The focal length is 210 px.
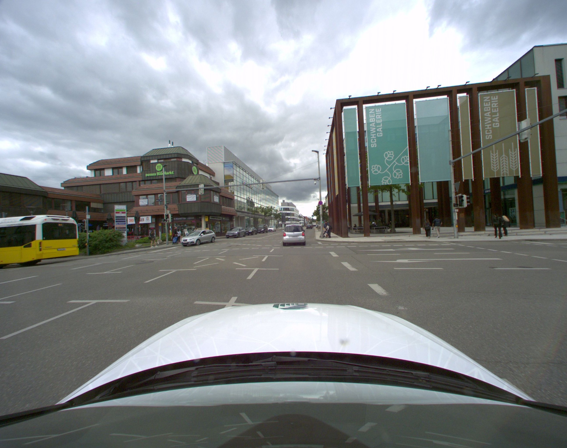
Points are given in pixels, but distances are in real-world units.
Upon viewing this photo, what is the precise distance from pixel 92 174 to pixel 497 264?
56999 millimetres

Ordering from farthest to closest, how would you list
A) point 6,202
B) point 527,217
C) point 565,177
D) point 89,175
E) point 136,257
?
1. point 89,175
2. point 6,202
3. point 565,177
4. point 527,217
5. point 136,257

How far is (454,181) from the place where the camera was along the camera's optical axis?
1907 cm

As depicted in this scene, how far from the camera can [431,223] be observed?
1676 centimetres

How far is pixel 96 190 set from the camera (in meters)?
38.7

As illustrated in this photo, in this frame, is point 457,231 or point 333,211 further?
point 333,211

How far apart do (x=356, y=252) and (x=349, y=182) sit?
10.5 metres

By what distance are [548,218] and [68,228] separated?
37740mm

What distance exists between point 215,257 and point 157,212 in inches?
975

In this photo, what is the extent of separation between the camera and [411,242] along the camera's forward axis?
47.5 feet

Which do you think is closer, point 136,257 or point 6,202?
point 136,257

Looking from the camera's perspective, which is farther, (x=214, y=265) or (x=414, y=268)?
(x=214, y=265)

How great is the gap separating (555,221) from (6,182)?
189 feet

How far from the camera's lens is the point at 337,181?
21675 mm

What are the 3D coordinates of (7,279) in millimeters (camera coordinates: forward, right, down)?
(8802, -11633, 2307)

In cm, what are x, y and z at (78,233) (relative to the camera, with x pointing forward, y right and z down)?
(1590, -1563, 80)

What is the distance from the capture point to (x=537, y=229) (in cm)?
1731

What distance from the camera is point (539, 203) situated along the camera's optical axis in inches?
793

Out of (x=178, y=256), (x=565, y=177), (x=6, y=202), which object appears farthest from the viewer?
(x=6, y=202)

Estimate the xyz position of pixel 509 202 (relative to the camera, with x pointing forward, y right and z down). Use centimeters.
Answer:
(2794, 2919, -267)

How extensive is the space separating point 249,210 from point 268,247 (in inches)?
1570

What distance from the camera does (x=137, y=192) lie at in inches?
1244

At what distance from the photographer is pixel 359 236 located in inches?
758
